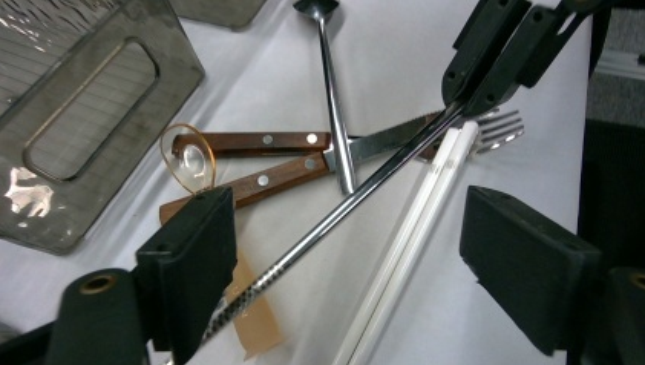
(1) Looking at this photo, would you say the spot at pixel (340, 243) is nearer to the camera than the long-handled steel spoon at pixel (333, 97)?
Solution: yes
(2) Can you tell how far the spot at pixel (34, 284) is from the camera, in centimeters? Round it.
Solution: 18 cm
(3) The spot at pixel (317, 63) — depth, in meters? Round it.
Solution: 0.24 m
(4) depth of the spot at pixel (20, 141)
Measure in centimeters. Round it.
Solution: 14 cm
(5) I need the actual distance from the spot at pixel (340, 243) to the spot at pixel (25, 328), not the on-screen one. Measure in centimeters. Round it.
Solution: 17 cm
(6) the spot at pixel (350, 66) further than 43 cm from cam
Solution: no
